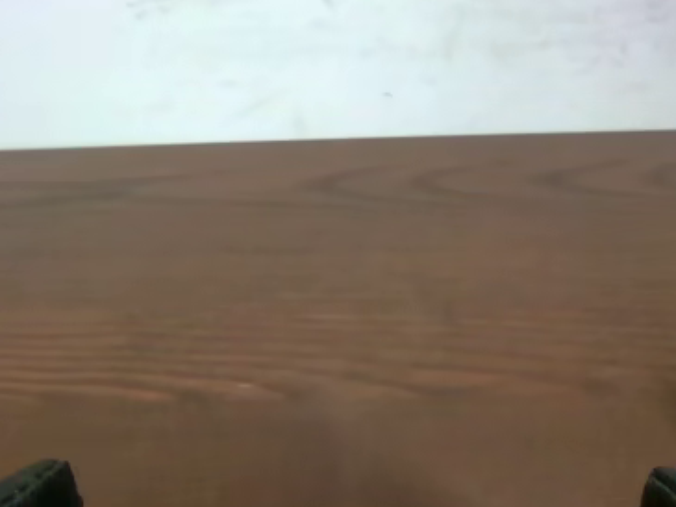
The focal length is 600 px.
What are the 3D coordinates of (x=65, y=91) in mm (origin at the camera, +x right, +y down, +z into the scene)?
(-267, -158, 602)

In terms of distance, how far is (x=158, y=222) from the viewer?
1.628 ft

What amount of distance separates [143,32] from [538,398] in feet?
1.550

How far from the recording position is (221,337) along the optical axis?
1.227 ft

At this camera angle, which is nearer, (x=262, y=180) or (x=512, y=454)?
(x=512, y=454)

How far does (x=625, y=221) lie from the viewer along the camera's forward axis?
460mm

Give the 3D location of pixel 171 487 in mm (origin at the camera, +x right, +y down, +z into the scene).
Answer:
(-80, 113, 284)

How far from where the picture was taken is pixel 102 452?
0.996ft

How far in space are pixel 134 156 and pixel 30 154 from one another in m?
0.114

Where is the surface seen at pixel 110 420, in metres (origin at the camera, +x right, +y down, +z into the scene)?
(-0.123, 0.090, 0.322)

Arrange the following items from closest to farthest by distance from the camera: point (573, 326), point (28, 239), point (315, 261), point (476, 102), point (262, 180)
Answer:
point (573, 326), point (315, 261), point (28, 239), point (262, 180), point (476, 102)

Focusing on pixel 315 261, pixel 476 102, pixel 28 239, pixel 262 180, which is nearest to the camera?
pixel 315 261

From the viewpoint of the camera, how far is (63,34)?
57.2 cm

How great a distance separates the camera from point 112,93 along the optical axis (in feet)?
1.971

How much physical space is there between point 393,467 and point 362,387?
5.5 centimetres

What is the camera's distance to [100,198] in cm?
53.9

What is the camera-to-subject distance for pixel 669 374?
1.067 ft

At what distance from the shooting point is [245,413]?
1.053 feet

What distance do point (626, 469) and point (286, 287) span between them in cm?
23.4

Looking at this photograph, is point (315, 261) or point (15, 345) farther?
point (315, 261)

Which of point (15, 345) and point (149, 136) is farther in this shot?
point (149, 136)

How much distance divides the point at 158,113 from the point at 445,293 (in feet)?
1.199

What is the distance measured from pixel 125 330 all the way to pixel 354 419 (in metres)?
0.166
